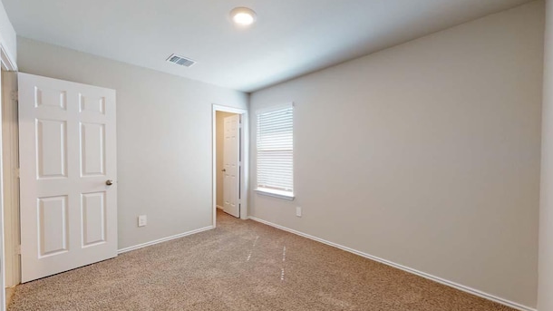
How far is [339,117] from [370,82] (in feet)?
1.81

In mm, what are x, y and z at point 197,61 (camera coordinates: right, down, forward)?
(-992, -1174, 2960)

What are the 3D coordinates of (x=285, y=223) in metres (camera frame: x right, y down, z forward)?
(0.13, 1.09, 3.82)

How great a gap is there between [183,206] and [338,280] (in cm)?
240

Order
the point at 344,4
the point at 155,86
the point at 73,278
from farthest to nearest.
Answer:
the point at 155,86 → the point at 73,278 → the point at 344,4

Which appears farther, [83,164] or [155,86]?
[155,86]

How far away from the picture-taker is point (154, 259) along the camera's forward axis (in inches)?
108

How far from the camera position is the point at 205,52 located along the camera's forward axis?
2.71m

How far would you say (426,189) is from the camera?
241cm

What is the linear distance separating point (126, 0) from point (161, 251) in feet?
8.81

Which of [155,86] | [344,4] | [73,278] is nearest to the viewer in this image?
[344,4]

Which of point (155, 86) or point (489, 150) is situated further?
point (155, 86)

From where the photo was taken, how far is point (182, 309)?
6.16ft

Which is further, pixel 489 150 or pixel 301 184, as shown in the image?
pixel 301 184

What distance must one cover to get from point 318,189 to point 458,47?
7.02 ft

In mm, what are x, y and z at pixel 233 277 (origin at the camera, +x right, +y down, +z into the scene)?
(-433, 1226, 2363)

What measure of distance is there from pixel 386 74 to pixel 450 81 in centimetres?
61

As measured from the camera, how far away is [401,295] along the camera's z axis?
211 centimetres

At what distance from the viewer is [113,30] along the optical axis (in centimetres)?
224

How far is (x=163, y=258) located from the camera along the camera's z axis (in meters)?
2.77

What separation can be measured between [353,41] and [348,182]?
5.34 feet

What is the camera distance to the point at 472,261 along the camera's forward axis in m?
2.15

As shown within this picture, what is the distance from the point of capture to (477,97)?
6.99 feet
